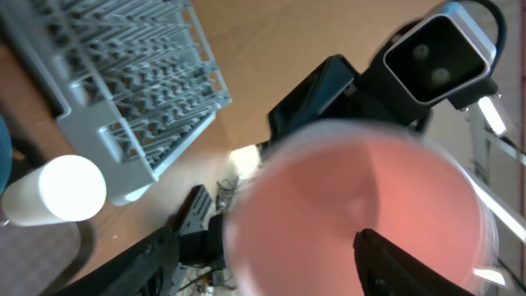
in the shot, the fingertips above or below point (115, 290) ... Above
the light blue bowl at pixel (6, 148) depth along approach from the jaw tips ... 18.3 centimetres
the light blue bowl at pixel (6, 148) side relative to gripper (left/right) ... Left
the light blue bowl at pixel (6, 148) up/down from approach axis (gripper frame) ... Down by 5.3 centimetres
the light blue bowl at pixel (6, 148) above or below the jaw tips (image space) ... Above
